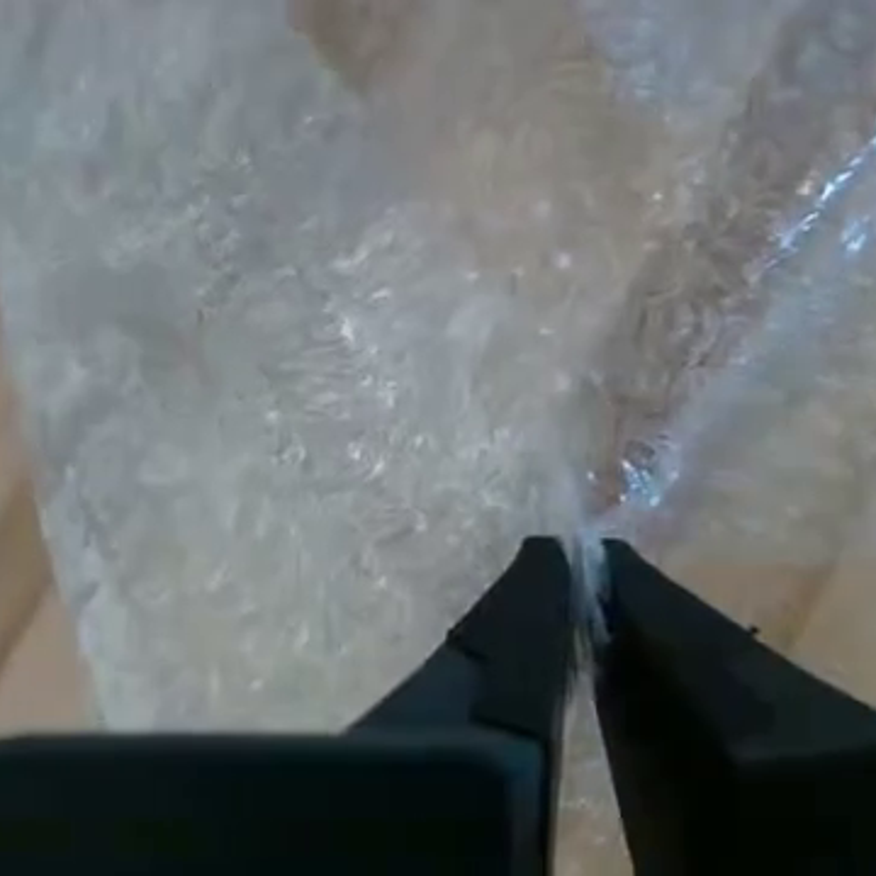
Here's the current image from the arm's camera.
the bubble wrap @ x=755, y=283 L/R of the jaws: Right.
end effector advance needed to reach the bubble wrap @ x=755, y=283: 6.1 centimetres.
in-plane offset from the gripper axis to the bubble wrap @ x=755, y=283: Right: 3.8 centimetres, then up: 3.2 centimetres.
